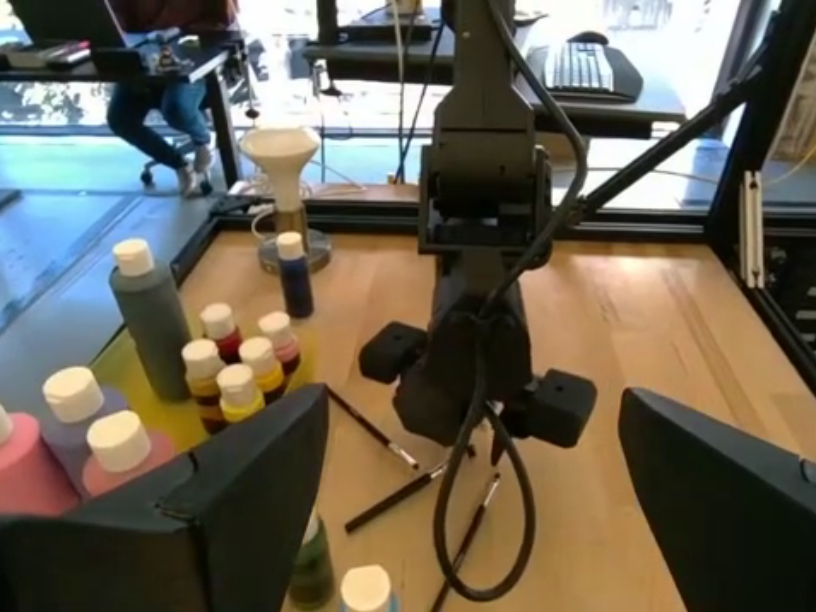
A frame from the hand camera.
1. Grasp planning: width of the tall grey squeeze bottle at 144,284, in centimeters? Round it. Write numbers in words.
five centimetres
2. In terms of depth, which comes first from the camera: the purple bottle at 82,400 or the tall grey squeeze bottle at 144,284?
the purple bottle
